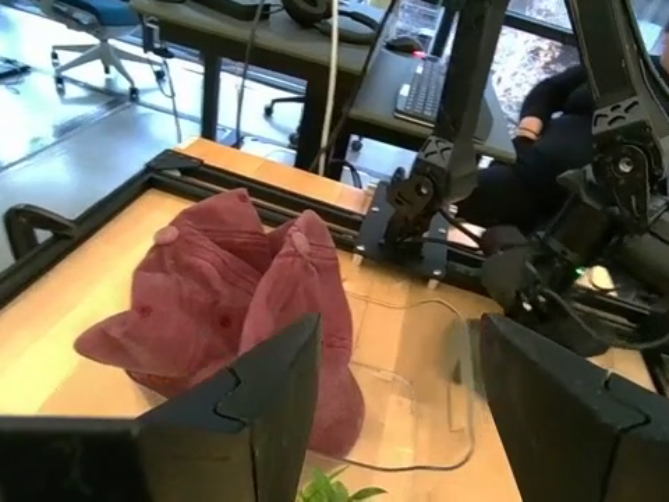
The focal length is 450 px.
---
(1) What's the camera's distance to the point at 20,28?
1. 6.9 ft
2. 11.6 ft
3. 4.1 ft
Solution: 2
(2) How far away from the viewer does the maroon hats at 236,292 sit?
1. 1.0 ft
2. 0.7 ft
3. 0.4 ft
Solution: 1
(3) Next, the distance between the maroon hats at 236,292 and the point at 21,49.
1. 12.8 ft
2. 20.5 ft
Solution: 1
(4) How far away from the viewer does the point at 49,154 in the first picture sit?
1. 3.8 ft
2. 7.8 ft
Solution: 2
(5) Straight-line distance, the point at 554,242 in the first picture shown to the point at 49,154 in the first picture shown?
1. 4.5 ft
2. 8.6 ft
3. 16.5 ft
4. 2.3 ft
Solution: 2
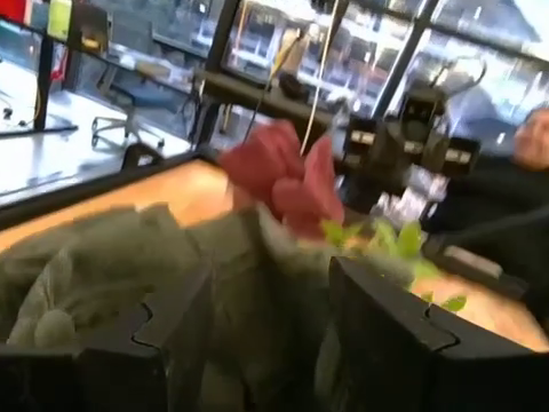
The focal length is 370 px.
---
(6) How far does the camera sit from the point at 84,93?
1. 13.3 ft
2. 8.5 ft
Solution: 1
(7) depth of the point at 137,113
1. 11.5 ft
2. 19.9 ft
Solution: 1
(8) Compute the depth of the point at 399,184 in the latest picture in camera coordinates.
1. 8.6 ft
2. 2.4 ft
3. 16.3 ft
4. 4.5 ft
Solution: 2
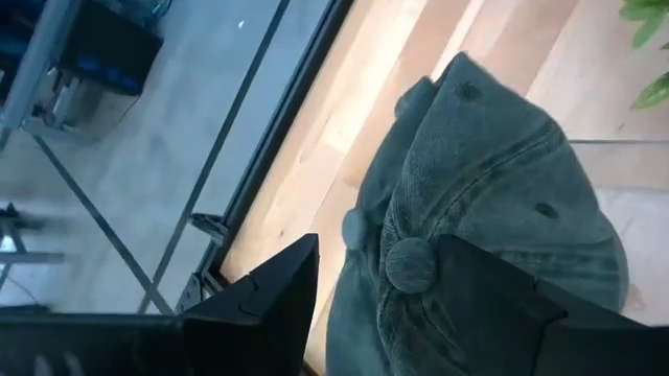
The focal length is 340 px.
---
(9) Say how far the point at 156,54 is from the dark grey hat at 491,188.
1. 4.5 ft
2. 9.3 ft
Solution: 2
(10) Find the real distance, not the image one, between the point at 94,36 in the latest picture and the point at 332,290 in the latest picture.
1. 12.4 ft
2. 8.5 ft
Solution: 2
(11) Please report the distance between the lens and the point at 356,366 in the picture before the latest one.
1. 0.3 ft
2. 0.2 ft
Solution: 1
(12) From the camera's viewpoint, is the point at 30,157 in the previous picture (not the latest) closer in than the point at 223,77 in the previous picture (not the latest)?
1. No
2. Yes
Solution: 1
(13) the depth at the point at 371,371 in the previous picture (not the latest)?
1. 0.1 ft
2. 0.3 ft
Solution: 2
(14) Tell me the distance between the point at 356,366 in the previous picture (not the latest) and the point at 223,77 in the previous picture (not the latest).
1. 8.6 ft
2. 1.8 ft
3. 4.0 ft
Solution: 3
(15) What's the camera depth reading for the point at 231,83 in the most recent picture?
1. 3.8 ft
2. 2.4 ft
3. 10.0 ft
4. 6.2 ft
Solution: 4
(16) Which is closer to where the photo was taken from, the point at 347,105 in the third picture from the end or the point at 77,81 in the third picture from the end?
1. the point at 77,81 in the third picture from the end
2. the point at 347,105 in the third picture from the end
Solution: 2
